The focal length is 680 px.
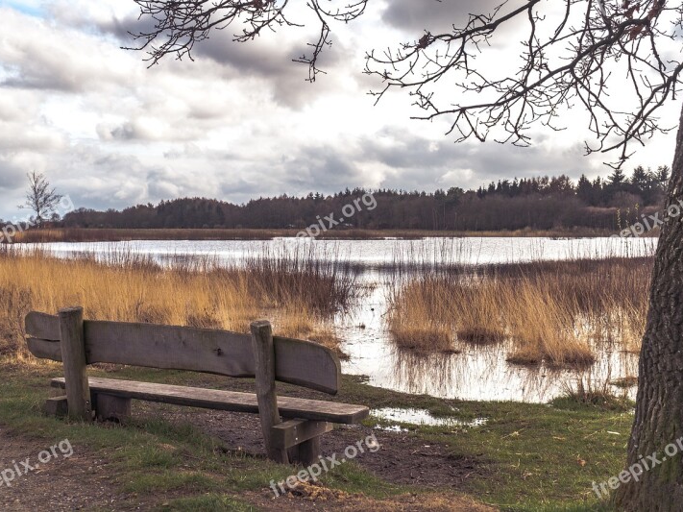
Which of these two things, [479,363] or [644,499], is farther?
[479,363]

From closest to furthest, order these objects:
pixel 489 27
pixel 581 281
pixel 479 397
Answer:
pixel 489 27, pixel 479 397, pixel 581 281

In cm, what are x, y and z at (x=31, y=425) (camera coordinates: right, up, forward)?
(-220, -120, 486)

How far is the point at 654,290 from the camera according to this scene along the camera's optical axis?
10.8ft

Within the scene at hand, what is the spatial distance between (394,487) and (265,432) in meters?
0.87

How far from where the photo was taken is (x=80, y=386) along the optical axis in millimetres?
4878

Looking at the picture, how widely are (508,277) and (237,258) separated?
12.7m

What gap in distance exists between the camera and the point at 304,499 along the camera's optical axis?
3.48 meters

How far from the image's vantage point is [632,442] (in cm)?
338

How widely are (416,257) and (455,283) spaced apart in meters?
14.2

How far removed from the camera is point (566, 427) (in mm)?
5911

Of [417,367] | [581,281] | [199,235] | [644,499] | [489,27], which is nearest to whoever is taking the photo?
[644,499]

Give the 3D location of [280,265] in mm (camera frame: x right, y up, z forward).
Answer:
(-1306, -208, 14729)

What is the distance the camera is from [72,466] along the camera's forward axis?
4.05m

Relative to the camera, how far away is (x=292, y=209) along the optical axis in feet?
153

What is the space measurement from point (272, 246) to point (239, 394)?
11323mm

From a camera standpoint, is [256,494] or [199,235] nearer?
[256,494]

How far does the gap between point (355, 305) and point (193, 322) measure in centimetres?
498

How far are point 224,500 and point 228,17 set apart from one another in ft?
10.1

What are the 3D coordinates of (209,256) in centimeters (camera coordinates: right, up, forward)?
(-481, -4, 2494)

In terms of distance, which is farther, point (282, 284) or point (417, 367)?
point (282, 284)

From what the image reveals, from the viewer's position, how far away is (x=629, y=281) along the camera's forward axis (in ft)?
39.2

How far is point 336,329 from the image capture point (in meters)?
12.3
